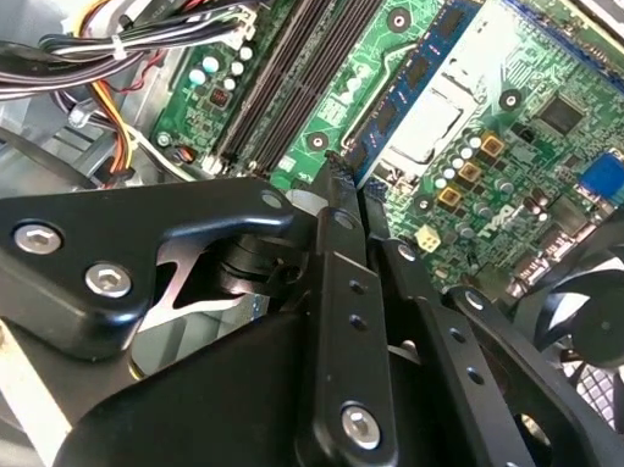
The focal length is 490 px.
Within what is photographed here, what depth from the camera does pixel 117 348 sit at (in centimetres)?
7.2

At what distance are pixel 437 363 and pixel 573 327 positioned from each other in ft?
0.579

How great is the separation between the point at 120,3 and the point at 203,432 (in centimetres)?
25.0

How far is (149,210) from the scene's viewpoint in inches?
3.55

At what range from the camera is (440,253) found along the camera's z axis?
309 mm

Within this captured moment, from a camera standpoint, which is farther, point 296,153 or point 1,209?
point 296,153

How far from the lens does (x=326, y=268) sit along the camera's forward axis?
9.4 centimetres

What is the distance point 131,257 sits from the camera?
7.8cm

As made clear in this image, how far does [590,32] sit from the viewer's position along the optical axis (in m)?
0.177

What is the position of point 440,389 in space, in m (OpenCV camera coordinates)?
(0.021, 0.026, 0.081)

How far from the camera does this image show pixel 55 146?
273mm

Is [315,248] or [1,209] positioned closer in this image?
[1,209]

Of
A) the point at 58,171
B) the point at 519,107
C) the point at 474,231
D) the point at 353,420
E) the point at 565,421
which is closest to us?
the point at 353,420

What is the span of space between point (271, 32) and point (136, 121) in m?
0.091

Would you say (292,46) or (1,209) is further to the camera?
(292,46)

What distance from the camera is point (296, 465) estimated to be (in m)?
0.062

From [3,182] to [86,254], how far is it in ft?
0.464

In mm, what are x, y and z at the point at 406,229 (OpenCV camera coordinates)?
(58, -2, 299)

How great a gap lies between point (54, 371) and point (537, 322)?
0.243 m

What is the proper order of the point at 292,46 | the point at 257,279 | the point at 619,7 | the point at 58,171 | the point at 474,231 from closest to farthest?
the point at 257,279 < the point at 619,7 < the point at 58,171 < the point at 292,46 < the point at 474,231

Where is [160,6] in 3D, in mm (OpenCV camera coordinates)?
(-57, -86, 181)

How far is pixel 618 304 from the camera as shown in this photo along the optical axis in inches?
8.40

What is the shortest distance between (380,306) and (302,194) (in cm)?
5.5
